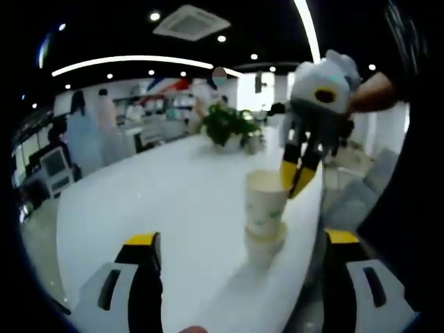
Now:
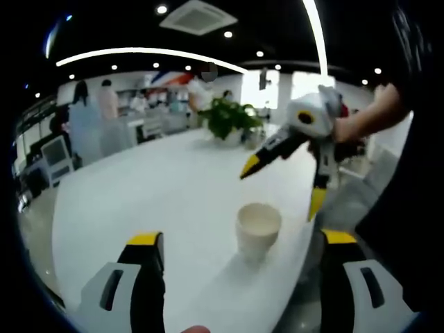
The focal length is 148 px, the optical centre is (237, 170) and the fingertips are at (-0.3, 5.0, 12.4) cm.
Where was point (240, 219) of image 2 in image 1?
[246, 227]
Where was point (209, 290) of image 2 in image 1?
[217, 299]
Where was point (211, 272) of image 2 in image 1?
[218, 281]
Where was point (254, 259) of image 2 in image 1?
[262, 266]
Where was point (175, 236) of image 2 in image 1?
[177, 243]
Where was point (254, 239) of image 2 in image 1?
[262, 247]
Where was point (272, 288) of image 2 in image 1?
[280, 293]
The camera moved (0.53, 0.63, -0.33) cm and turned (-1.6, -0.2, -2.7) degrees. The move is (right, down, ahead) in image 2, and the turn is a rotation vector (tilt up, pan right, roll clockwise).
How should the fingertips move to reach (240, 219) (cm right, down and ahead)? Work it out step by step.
In image 1: (246, 227)
Lens distortion: small
Corrected for the turn = (246, 227) rotated by (1.6, 0.2, 2.7) degrees = (244, 223)
Disparity in x = 244 − 240 = 4 px, too small to triangulate
Depth ≈ 22.3 cm
Right of the camera ≈ 0.5 cm
Down from the camera ≈ 7.6 cm
Offset = (right, down, depth) − fingertips = (0.5, 7.6, 22.3) − (-0.3, 5.0, 12.4) = (0.8, 2.6, 9.9) cm
Between the fingers? no
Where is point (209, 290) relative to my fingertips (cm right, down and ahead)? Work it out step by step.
In image 1: (217, 299)
Lens distortion: too large to triangulate
Depth ≈ 19.4 cm
Right of the camera ≈ -4.9 cm
Down from the camera ≈ 21.1 cm
Offset = (right, down, depth) − fingertips = (-4.9, 21.1, 19.4) − (-0.3, 5.0, 12.4) = (-4.6, 16.1, 7.0) cm
Between the fingers? no
